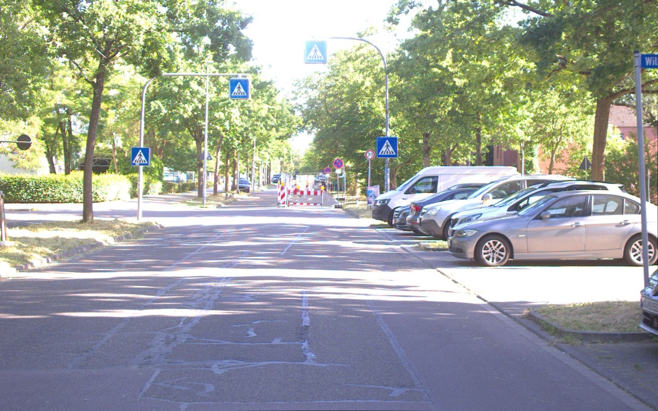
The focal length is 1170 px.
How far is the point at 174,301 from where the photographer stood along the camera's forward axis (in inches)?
590

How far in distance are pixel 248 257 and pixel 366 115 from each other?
177ft

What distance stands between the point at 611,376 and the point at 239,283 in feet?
29.1

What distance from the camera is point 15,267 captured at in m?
20.3

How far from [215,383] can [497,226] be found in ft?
43.8

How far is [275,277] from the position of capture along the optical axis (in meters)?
18.6

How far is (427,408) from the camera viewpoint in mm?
7886

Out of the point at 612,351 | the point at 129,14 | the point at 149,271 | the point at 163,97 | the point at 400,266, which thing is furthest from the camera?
the point at 163,97

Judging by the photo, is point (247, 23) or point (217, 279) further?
point (247, 23)

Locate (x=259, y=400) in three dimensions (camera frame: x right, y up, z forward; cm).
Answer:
(-48, -140, 830)

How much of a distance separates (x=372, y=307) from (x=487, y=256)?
772 cm

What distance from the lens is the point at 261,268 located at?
20.7 metres

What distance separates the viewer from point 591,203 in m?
22.8

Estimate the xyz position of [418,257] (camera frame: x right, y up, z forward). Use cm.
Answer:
(189, -114, 2429)

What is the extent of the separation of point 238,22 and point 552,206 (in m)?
16.0

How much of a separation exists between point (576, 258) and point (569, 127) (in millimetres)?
56123

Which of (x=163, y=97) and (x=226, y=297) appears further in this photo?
(x=163, y=97)

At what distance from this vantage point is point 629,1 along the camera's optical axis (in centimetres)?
2596

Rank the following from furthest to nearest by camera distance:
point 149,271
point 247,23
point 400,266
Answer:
point 247,23 > point 400,266 > point 149,271

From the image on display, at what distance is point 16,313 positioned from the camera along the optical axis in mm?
13821

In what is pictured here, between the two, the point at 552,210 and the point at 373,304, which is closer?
the point at 373,304

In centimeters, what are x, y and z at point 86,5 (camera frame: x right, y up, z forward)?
(-700, 567, 3422)

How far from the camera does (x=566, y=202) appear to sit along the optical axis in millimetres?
21799
